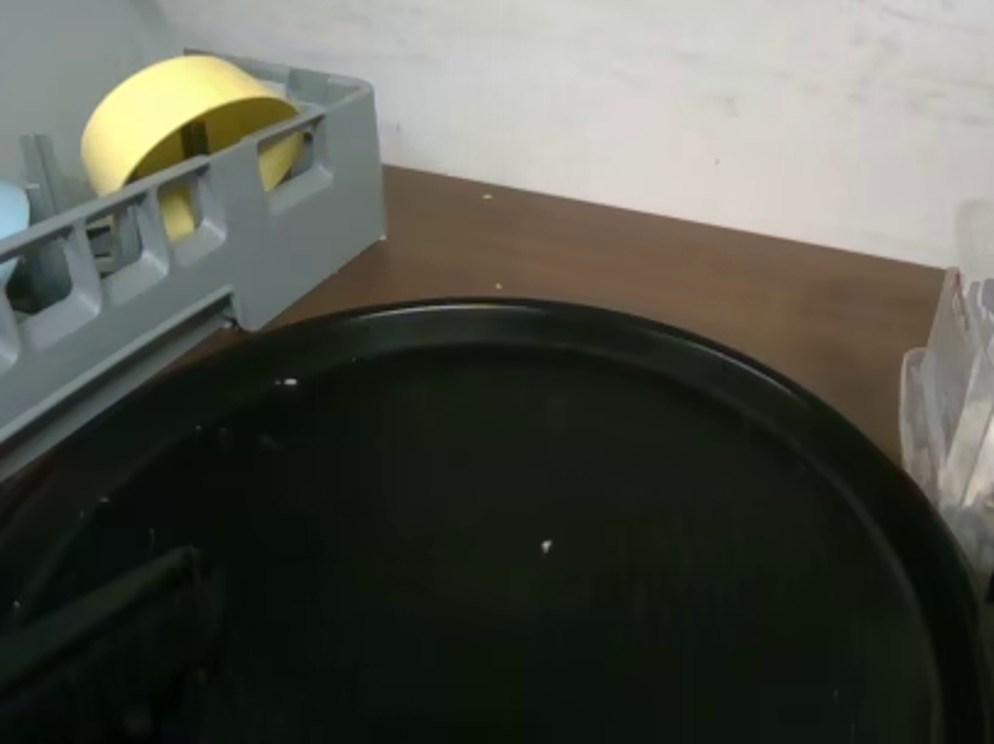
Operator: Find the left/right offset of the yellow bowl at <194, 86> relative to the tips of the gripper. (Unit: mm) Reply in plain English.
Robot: With respect to the gripper tips, the lateral displacement of the yellow bowl at <194, 86> is 211 mm to the left.
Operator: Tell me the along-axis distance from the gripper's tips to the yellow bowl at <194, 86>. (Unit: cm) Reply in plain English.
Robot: The forward distance from the fingertips along the gripper's pointing direction to the yellow bowl at <194, 86> is 34.4 cm.
